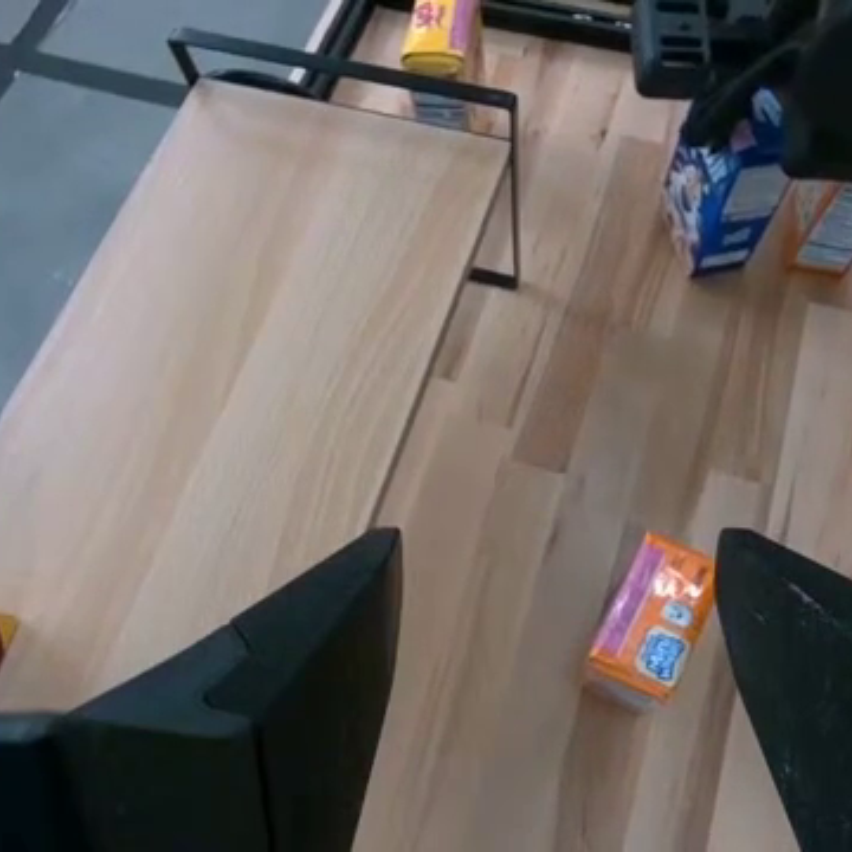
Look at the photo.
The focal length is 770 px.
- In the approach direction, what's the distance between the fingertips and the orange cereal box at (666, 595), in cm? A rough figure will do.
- 21 cm
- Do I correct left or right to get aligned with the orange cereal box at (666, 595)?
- Right
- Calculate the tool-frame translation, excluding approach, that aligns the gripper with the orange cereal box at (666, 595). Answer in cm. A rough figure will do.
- 7 cm to the right; 14 cm down
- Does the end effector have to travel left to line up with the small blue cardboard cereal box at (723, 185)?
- No
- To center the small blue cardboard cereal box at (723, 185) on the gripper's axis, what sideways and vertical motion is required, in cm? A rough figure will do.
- 12 cm to the right; 4 cm up
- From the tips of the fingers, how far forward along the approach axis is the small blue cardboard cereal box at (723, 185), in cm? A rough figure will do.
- 39 cm
